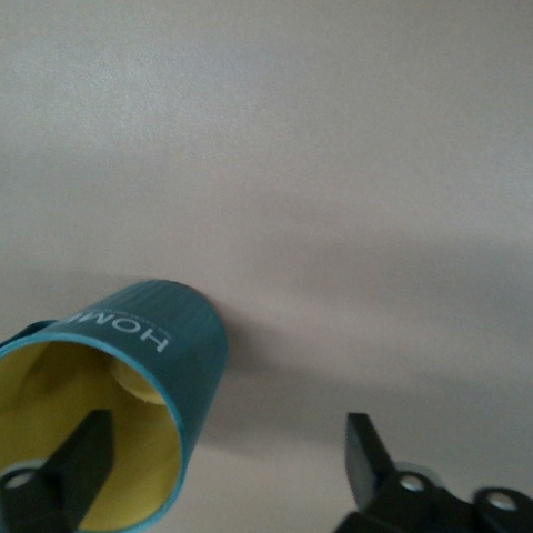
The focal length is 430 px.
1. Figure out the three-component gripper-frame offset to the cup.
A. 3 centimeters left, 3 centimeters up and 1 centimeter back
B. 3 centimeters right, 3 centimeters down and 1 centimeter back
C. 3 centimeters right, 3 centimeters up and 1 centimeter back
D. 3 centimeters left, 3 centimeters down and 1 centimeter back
A
